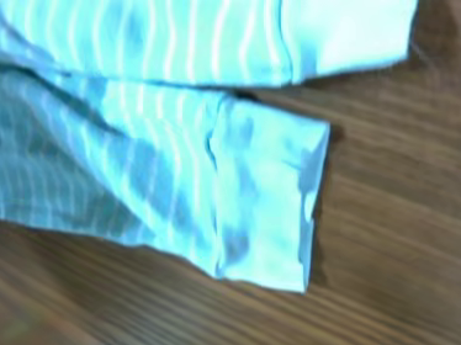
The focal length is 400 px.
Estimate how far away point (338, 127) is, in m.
0.13
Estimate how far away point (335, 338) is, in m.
0.17
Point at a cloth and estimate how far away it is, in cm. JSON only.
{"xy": [46, 128], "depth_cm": 16.8}
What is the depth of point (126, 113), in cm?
15.5
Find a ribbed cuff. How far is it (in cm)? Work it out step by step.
Pixel: (344, 36)
Opposite edges: (286, 41), (408, 41)
Apparent span = 408 - 286 = 122 px
Real span: about 3.1 cm
Depth = focal length * real span / apparent span = 400 * 3.1 / 122 = 10.2 cm
